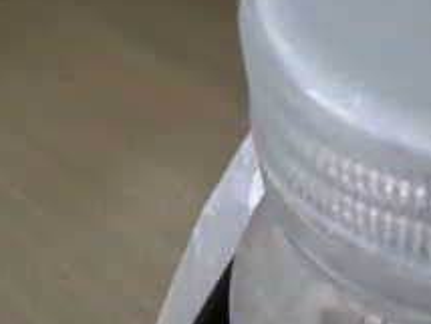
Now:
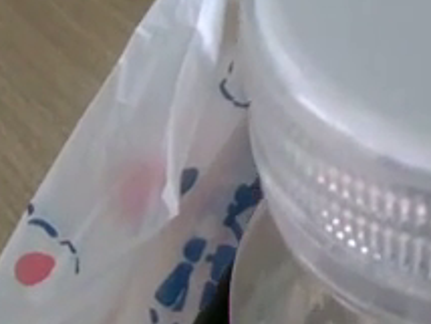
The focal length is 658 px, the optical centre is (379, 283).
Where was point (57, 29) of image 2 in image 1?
[119, 194]
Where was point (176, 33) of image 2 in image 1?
[239, 215]
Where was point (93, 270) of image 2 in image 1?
out of view
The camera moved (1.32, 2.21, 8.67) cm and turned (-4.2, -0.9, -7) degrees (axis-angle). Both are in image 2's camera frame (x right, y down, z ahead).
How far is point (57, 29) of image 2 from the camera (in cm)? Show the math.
Same point in image 1: (119, 194)
Lens distortion: small
Without the rotation = (119, 194) rotated by (4.2, 0.9, 7) degrees = (143, 114)
Disparity in x = 143 - 57 = 86 px
Pixels from centre = 143 - 379 = -236 px
Depth = (focal length · move right - pixels from centre · move ahead) / disparity = (658 · 1.32 - (-236) · 8.67) / 86 = (868.56 - (-2046.12)) / 86 = 2914.68 / 86 = 33.9 cm
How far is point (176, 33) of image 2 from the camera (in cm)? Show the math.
Same point in image 1: (239, 215)
Lens distortion: small
Without the rotation = (239, 215) rotated by (4.2, 0.9, 7) degrees = (261, 150)
Disparity in y = 150 - 33 = 117 px
Pixels from centre = 150 - 283 = -133 px
Depth = (focal length · move down - pixels from centre · move ahead) / disparity = (658 · 2.21 - (-133) · 8.67) / 117 = (1454.18 - (-1153.11)) / 117 = 2607.29 / 117 = 22.3 cm
